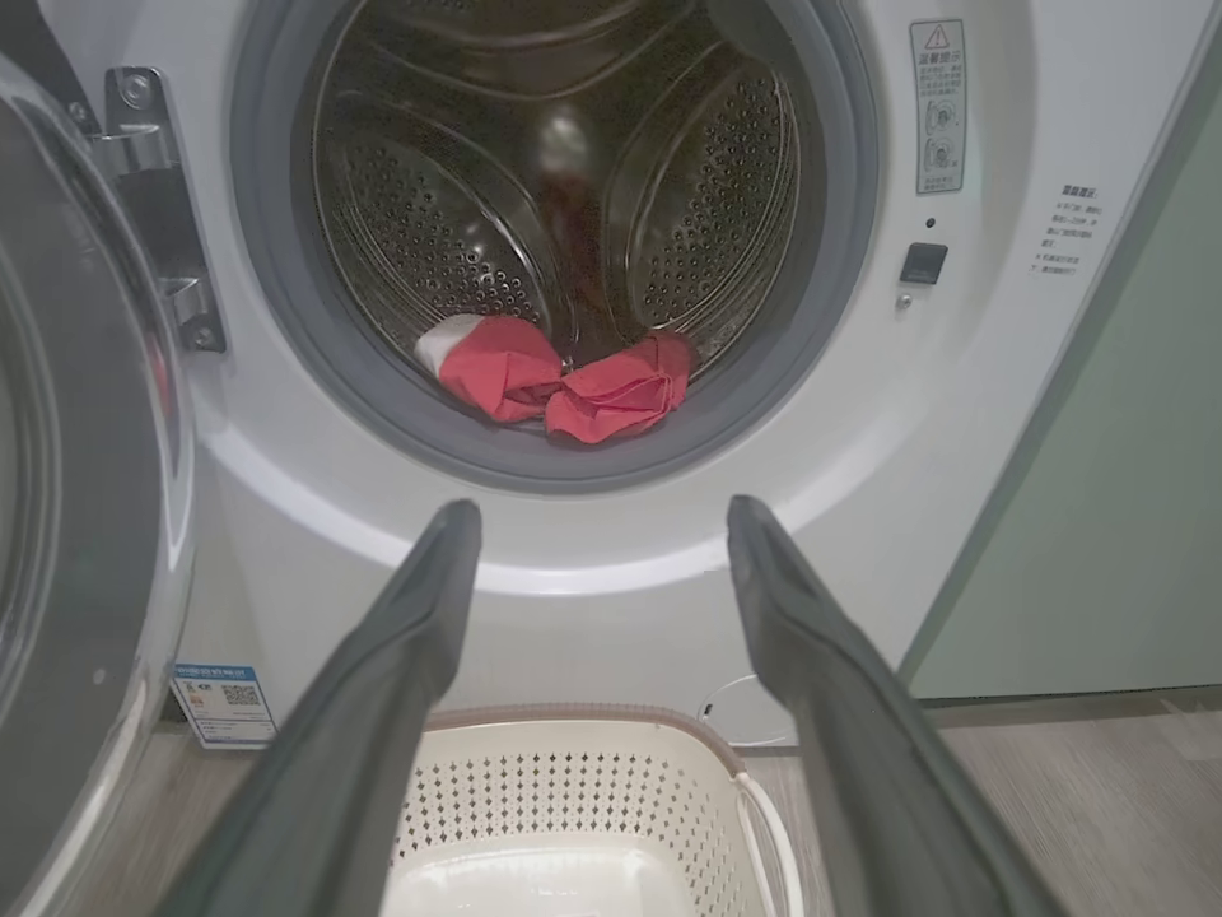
Which one is farther, camera-wise: the basket located at (586, 813) or the red garment located at (619, 392)?
Depth comparison of the basket located at (586, 813) and the red garment located at (619, 392): the farther is the basket.
How long is the red garment located at (619, 392) in reality?
The true length of the red garment located at (619, 392), not its pixel size, is 118 millimetres.
